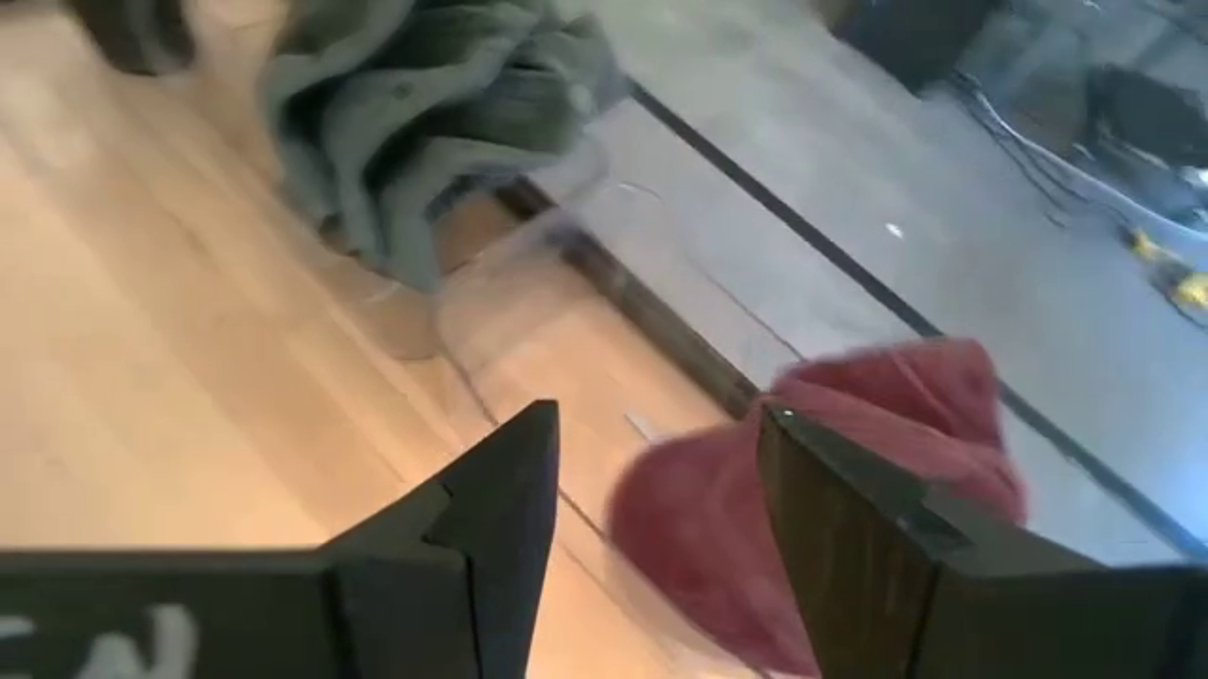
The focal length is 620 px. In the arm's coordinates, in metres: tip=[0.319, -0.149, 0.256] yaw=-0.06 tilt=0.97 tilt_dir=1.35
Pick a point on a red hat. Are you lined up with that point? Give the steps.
Red hat: pixel (699, 519)
Where the gripper would land if lowered straight down: (501, 645)
Gap right in the image: about 0.084 m
Gap up in the image: about 0.049 m
Image right, in the arm's axes = (cos(yaw), sin(yaw)) = (cos(-0.06), sin(-0.06)) = (0.998, -0.060)
Image up, in the arm's axes = (-sin(yaw), cos(yaw)) = (0.060, 0.998)
Move = gap right * image right + gap up * image up = 0.084 * (0.998, -0.060) + 0.049 * (0.060, 0.998) = (0.087, 0.044) m
New position = tip + move = (0.319, -0.149) + (0.087, 0.044) = (0.406, -0.105) m
Length of the move = sqrt(0.087^2 + 0.044^2) = 0.097 m
Lined up (within 0.02 m)? 0.097 >= 0.02, so no
